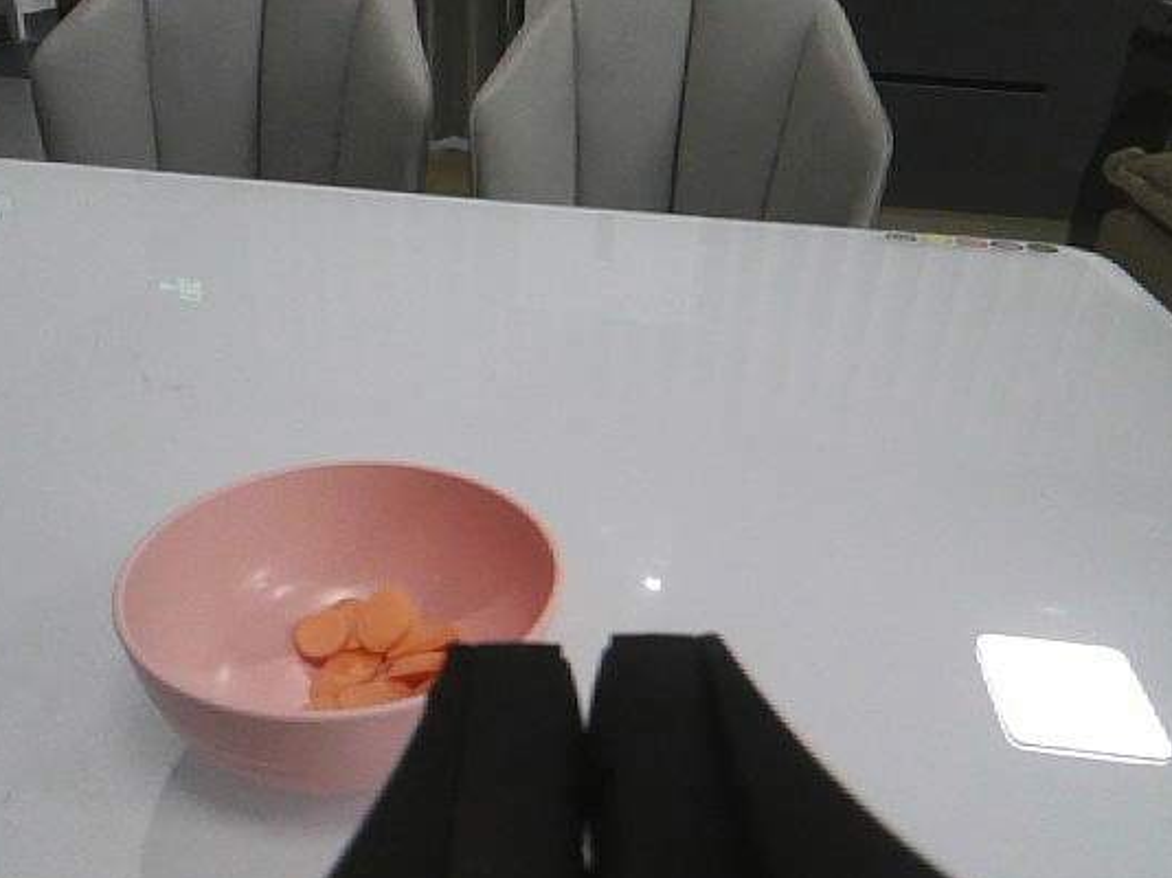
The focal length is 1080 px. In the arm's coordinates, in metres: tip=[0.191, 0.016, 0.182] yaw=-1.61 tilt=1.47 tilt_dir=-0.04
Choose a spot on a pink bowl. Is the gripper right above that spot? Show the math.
Pink bowl: pixel (218, 584)
Going straight down, the gripper lands at: (587, 723)
Error right in the image: about -0.118 m
Error up in the image: about 0.214 m
Image right, in the arm's axes = (cos(yaw), sin(yaw)) = (cos(-1.61), sin(-1.61)) = (-0.039, -0.999)
Image up, in the arm's axes = (-sin(yaw), cos(yaw)) = (0.999, -0.039)
Move = error right * image right + error up * image up = -0.118 * (-0.039, -0.999) + 0.214 * (0.999, -0.039) = (0.218, 0.110) m
Goal = tip + move = (0.191, 0.016) + (0.218, 0.110) = (0.409, 0.126) m
Distance to move = sqrt(0.218^2 + 0.110^2) = 0.244 m
Lined up (within 0.02 m)? 0.244 >= 0.02, so no
